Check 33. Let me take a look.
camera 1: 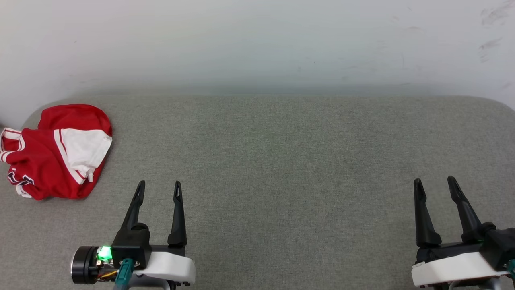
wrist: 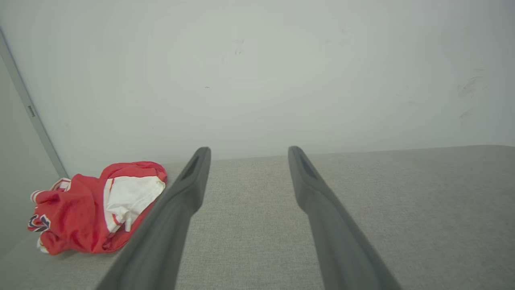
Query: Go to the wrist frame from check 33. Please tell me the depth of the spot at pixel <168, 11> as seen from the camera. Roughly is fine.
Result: Somewhere near 0.54 m.
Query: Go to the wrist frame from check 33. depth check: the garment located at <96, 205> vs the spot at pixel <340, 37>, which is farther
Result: I'd go with the spot at pixel <340, 37>.
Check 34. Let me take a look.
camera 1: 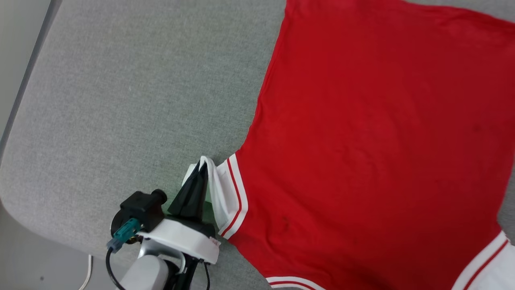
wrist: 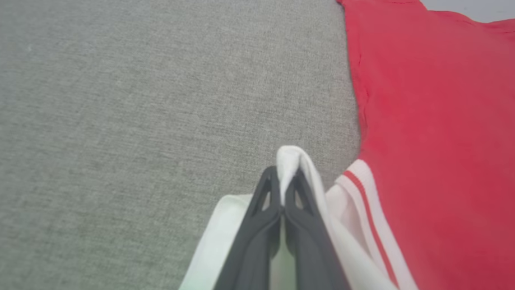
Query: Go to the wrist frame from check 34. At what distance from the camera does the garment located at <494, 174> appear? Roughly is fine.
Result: Its depth is about 0.14 m.
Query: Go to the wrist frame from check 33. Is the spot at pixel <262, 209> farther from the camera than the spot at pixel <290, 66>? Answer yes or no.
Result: No
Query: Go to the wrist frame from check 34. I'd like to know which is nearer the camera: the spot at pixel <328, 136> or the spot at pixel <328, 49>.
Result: The spot at pixel <328, 136> is closer to the camera.
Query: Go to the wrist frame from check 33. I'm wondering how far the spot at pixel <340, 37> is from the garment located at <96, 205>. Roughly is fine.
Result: I get 0.69 m.
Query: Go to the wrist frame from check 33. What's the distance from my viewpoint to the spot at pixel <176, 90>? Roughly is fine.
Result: Roughly 0.62 m from the viewpoint.
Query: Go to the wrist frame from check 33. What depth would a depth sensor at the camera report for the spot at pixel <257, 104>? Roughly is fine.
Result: 0.63 m.
